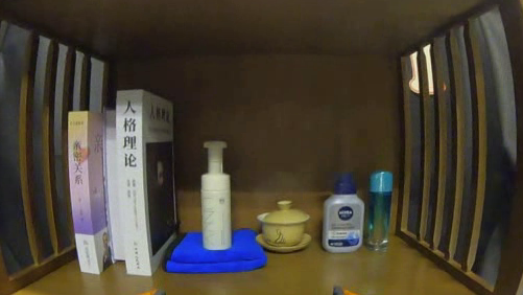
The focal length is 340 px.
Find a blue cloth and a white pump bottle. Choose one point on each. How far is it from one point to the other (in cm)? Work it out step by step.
Blue cloth: at (192, 259), depth ≈ 41.9 cm
White pump bottle: at (215, 184), depth ≈ 48.1 cm
Gap in the image plane ≈ 11.0 cm
Depth gap = 48.1 - 41.9 = 6.2 cm
Straight-line distance = √(gap in the image plane² + depth gap²) = √(11.0² + 6.2²) = 12.6 cm
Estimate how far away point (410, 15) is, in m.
0.354
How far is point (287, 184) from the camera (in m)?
0.581
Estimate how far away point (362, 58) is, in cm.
56.5
